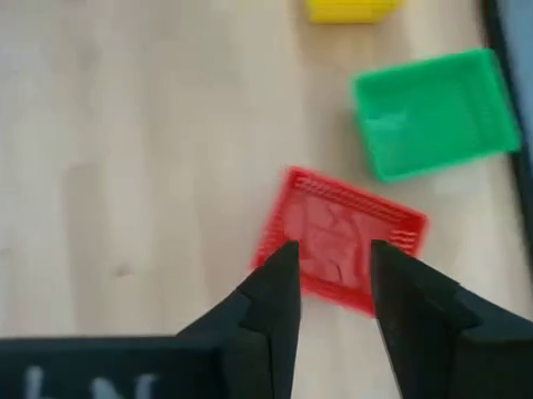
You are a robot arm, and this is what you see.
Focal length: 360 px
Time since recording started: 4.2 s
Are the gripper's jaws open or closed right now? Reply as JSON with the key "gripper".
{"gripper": "open"}

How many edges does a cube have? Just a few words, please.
Twelve edges.

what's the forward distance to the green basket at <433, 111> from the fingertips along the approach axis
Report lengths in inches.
approx. 13.2 inches

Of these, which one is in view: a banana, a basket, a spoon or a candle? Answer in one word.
Basket

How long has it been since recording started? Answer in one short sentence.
It has been 4.2 s since recording started.

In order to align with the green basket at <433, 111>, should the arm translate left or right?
right

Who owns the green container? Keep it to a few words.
Can't tell from the photo.

